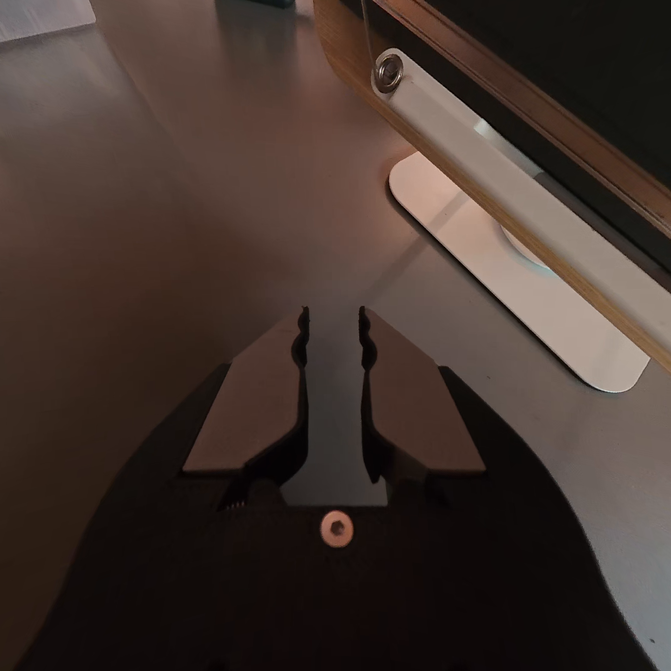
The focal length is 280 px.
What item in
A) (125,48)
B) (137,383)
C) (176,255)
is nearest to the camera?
(137,383)

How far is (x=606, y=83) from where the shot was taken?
86mm

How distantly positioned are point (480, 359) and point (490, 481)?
13.3cm

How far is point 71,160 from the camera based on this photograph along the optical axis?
18.1cm

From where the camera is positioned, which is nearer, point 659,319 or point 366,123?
point 659,319

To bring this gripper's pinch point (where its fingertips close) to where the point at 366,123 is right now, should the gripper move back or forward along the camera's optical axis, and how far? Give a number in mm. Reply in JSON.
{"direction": "forward", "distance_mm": 85}

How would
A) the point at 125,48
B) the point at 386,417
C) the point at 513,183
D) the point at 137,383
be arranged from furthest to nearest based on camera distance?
the point at 125,48 > the point at 137,383 > the point at 513,183 > the point at 386,417

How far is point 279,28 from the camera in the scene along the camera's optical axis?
0.262 metres

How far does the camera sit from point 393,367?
0.094 m

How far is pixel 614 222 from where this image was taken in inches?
3.67

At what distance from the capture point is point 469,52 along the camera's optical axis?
99 mm

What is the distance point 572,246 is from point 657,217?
21 millimetres

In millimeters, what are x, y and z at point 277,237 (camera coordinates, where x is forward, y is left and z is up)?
(186, 39, 65)

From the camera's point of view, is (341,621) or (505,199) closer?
(341,621)

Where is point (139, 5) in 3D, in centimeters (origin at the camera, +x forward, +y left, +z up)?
(24.1, 16.8, 28.3)

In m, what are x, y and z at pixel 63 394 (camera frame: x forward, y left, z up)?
(0.137, 0.132, -0.028)

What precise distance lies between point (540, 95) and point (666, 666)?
26.4 centimetres

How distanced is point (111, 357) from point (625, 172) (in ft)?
0.735

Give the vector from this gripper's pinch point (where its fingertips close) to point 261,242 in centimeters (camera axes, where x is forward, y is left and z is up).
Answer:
(3.0, 4.7, 4.6)

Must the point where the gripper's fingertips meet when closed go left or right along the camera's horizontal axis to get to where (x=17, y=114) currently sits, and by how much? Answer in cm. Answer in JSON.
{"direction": "left", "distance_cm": 20.9}

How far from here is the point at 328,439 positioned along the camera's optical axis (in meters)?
0.149

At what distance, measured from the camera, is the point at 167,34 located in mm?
235

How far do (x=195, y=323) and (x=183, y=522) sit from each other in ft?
0.406

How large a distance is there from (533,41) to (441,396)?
0.118 metres

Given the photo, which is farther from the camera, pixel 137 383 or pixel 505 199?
pixel 137 383

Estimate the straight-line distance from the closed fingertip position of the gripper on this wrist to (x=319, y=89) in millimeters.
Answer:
218

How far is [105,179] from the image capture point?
0.591ft
